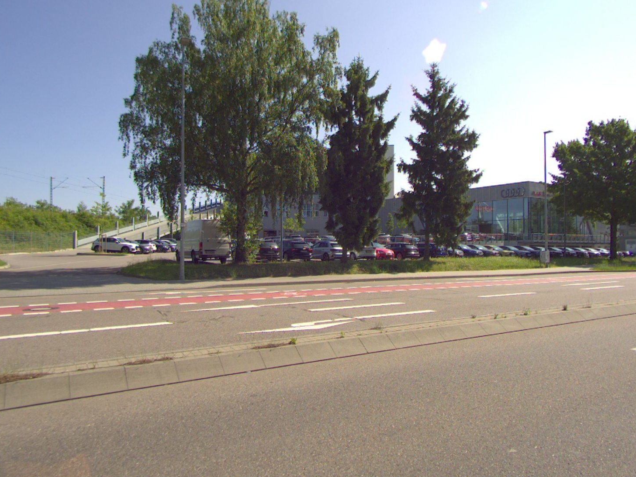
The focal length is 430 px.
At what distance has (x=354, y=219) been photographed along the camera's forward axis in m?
24.8

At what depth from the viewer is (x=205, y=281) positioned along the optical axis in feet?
55.1

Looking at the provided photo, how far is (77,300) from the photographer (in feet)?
36.1

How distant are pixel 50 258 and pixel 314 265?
2013 cm

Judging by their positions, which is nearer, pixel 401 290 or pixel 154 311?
pixel 154 311

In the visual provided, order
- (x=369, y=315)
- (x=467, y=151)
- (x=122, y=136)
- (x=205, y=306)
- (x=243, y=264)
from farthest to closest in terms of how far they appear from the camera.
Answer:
(x=467, y=151) > (x=122, y=136) > (x=243, y=264) > (x=205, y=306) > (x=369, y=315)

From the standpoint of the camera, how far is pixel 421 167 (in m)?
29.9

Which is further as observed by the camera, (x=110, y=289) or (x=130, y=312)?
(x=110, y=289)

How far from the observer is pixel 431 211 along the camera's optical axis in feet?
98.1

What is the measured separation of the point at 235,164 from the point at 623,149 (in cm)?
3979

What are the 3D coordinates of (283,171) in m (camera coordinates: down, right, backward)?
(-3.06, -1.64, -20.21)

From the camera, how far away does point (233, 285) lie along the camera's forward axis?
53.5 feet

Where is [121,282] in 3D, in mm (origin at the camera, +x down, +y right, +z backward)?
(1634, -7509, -15904)

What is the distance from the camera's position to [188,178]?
2180 cm

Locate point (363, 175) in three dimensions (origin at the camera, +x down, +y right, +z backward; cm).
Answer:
(-342, 253, -2451)

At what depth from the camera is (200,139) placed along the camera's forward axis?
2081cm

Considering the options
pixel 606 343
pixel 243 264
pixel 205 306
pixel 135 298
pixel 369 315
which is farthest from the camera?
pixel 243 264

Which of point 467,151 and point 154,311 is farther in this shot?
point 467,151

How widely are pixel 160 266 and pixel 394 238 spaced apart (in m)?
38.8

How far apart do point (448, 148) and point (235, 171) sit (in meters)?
16.0

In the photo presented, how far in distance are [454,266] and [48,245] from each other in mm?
41453

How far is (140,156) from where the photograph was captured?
22.5 meters

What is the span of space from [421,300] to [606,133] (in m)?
41.7
